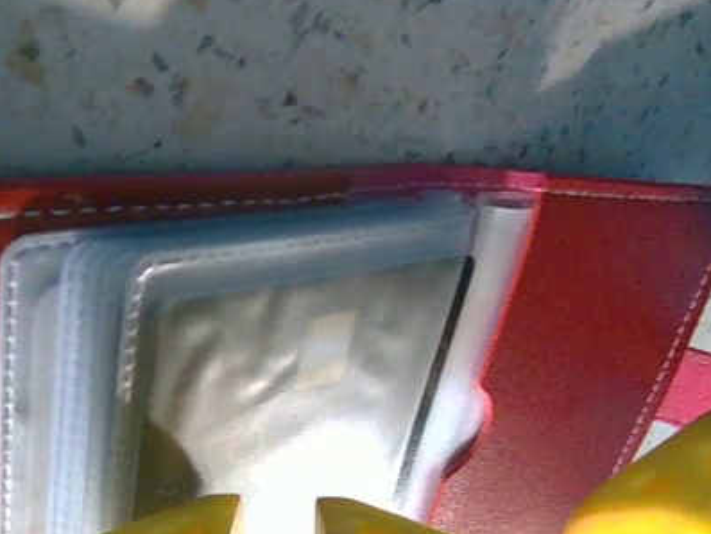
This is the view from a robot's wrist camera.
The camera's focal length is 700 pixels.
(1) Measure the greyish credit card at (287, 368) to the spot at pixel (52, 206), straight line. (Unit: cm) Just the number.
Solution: 3.7
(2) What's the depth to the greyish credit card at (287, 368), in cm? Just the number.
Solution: 9.0
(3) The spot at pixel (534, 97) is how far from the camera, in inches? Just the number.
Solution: 4.8
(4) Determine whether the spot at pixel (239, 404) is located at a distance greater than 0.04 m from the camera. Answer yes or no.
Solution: yes
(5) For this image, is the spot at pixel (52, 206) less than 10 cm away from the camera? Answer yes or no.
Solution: yes
